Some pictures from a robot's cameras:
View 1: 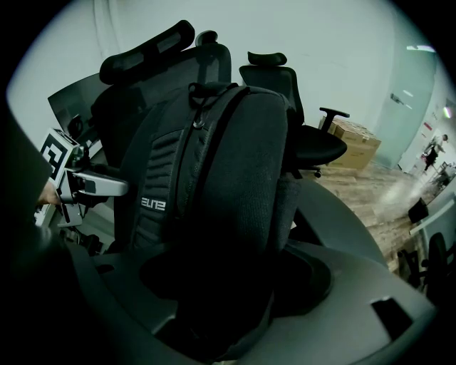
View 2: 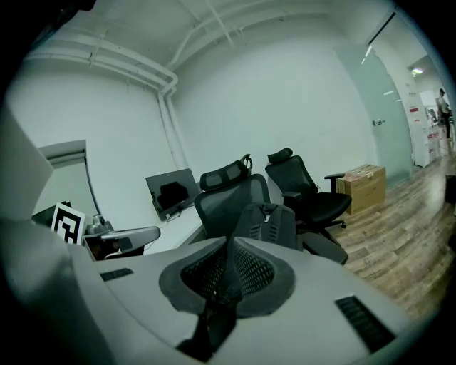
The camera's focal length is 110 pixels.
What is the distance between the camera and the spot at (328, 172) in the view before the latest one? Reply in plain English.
I'd say 100.2 cm.
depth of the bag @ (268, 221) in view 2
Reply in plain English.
The depth is 53.6 cm.
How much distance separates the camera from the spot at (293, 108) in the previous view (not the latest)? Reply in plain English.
About 79.8 cm.
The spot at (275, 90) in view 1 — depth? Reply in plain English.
74.1 cm from the camera.
